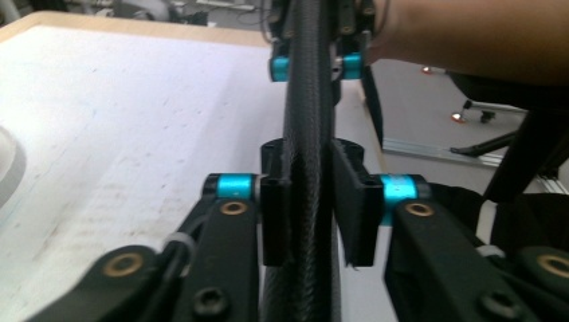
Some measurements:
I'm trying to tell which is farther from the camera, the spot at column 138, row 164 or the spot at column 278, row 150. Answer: The spot at column 138, row 164
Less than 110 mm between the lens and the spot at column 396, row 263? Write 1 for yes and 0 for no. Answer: 1
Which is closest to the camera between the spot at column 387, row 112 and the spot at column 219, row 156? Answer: The spot at column 219, row 156
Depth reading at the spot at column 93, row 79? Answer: 359 mm
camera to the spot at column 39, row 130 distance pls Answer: 285 mm
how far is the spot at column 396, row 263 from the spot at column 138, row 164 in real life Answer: 251 mm
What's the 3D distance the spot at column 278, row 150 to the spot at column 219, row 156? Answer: 181 mm
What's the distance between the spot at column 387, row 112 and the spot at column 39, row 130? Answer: 1666 mm
